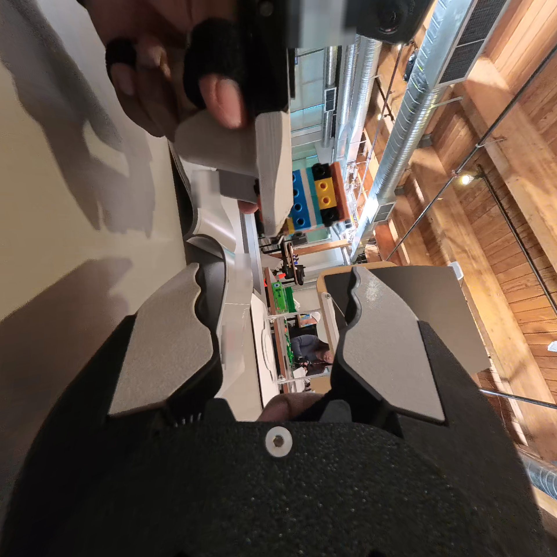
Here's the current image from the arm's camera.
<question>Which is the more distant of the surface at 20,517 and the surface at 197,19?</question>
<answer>The surface at 197,19.</answer>
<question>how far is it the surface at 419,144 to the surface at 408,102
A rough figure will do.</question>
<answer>127 centimetres.</answer>
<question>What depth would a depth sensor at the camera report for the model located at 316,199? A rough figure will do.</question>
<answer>13 centimetres.</answer>
